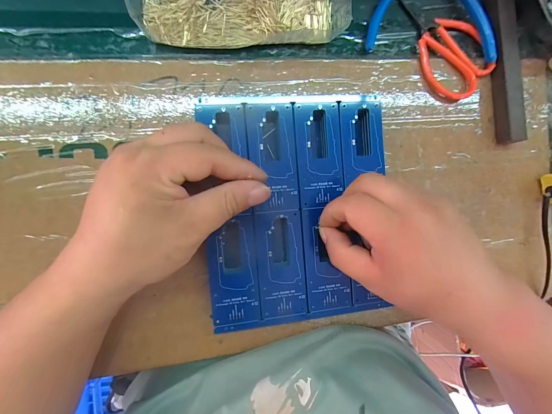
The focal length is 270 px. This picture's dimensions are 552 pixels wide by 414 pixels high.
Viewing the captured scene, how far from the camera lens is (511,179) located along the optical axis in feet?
0.966

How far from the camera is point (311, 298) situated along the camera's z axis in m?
0.240

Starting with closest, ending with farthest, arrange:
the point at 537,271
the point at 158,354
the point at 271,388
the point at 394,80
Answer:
1. the point at 271,388
2. the point at 158,354
3. the point at 394,80
4. the point at 537,271

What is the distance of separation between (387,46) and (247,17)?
0.138 metres

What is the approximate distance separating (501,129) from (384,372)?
263 mm

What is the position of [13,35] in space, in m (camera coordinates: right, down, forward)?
(-0.206, -0.135, 0.215)

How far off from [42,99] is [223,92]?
142 millimetres

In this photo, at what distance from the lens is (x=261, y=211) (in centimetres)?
23.2

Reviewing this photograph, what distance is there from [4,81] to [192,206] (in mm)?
195

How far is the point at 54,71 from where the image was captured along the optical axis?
0.218 meters

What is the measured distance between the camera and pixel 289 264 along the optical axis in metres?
0.237

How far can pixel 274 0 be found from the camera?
0.781 feet

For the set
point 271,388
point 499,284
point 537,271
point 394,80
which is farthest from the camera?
point 537,271

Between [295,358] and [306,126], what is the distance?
0.193 meters

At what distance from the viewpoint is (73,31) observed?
22.4 cm

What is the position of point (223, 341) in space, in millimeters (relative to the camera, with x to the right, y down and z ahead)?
(-47, 121, 247)

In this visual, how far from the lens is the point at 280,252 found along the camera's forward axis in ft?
0.773

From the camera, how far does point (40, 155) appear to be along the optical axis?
8.56 inches

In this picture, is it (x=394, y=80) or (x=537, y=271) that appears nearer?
(x=394, y=80)

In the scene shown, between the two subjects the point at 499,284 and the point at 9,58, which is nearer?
the point at 499,284

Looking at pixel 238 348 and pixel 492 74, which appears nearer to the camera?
pixel 238 348

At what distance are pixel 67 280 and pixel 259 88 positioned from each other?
202 millimetres

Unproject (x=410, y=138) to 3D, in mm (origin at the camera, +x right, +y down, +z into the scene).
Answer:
(134, -68, 273)
